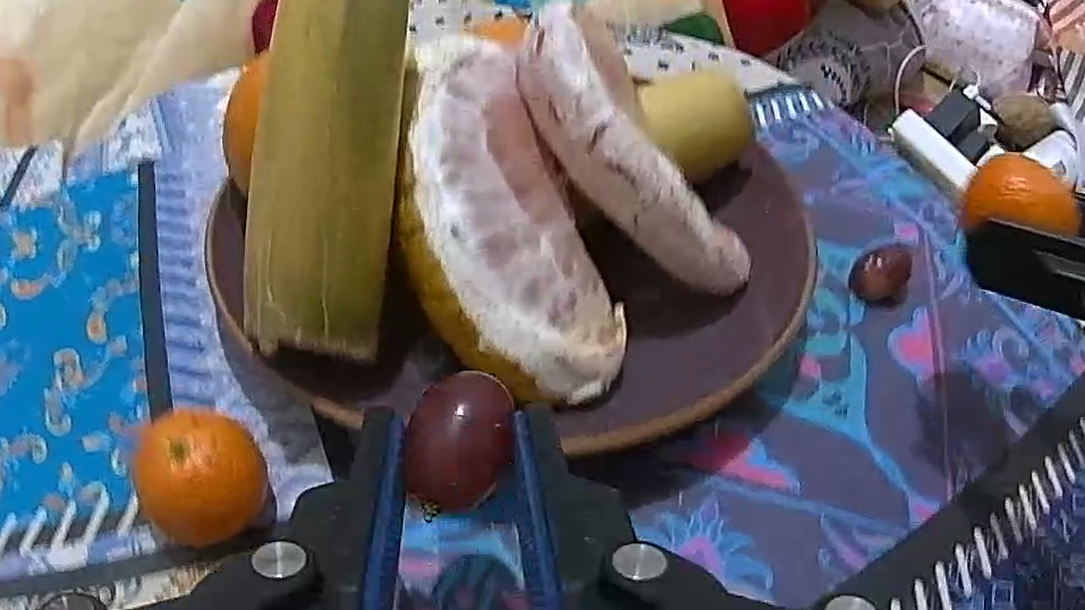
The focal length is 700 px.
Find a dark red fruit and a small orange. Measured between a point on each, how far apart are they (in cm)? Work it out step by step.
Dark red fruit: at (462, 429), depth ≈ 11.5 cm
Small orange: at (197, 464), depth ≈ 14.5 cm
Offset in the image plane ≈ 6.3 cm
Depth offset = 14.5 − 11.5 = 3.0 cm
Total distance = √(offset in the image plane² + depth offset²) = √(6.3² + 3.0²) = 7.0 cm
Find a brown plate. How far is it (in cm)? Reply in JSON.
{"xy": [701, 352], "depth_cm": 18.2}
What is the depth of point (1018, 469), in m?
0.159
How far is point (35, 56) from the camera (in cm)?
41.4
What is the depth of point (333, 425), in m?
0.182
